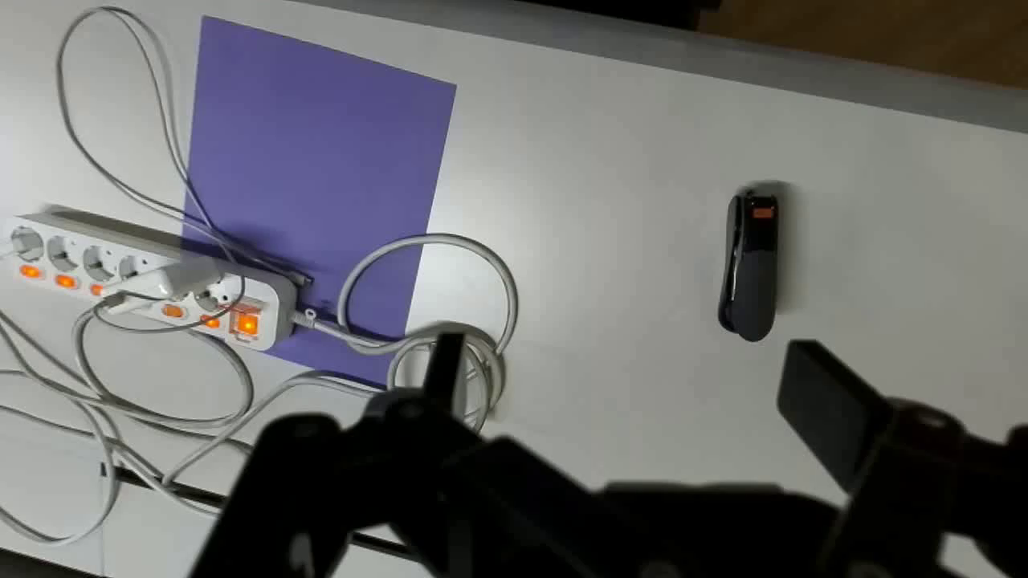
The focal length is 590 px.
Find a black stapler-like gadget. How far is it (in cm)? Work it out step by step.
Position in the image: (756, 269)
Edges: (743, 339), (759, 192)
Apparent size = √((759 - 743)² + (339 - 192)²) = 148 px
Real size ≈ 12.8 cm
Distance = focal length · real size / apparent size = 590 · 12.8 / 148 = 51.0 cm
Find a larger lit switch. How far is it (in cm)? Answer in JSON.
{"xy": [248, 323], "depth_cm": 60.4}
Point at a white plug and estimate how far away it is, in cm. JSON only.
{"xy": [173, 279], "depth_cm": 52.5}
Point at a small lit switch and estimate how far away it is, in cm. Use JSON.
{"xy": [210, 321], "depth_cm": 61.2}
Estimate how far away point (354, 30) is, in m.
0.55
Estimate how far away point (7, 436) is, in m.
0.74
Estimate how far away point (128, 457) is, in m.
0.72
